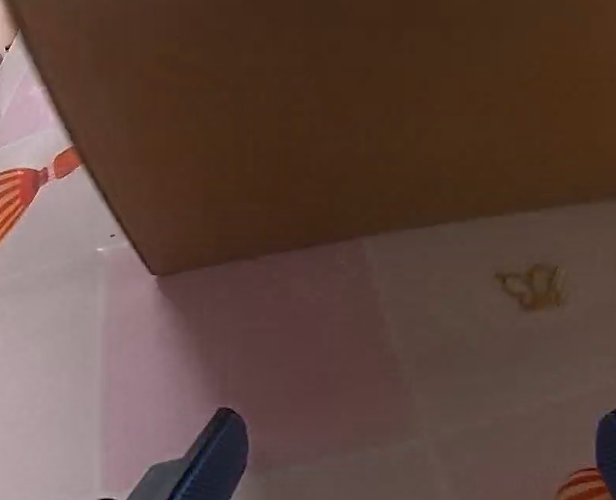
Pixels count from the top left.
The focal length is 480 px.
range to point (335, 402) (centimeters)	13.5
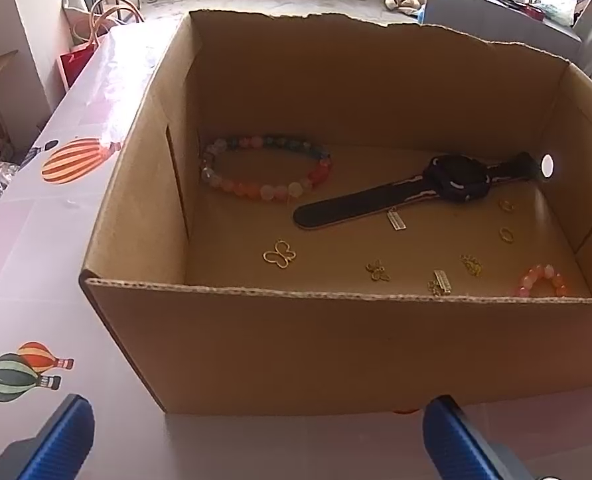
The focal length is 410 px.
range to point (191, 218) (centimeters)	23.5
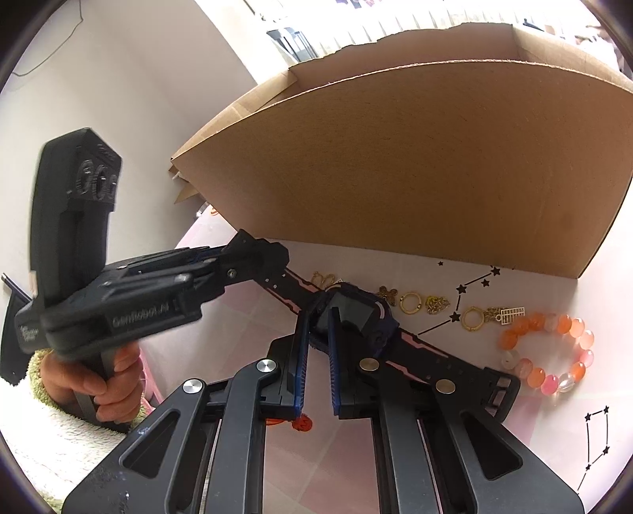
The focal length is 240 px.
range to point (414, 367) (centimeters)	10.5
